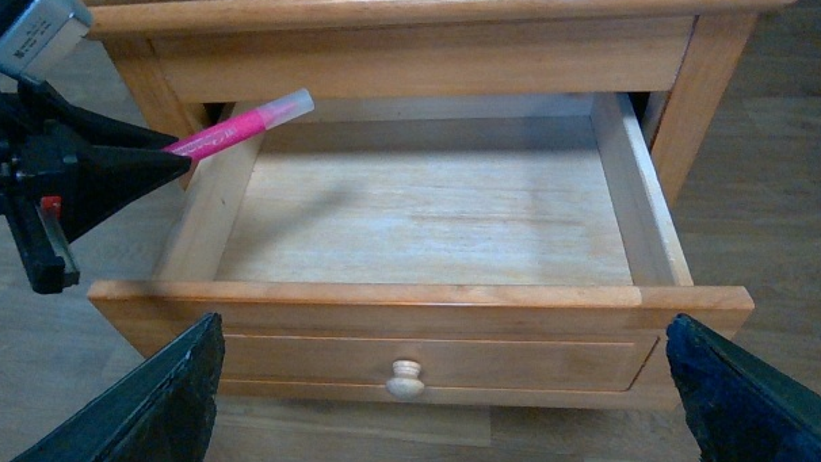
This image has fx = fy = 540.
Right now, the drawer at 417,297 is 19.0 cm from the gripper tips.
Right now, the marker at 244,126 is 25.3 cm from the gripper tips.
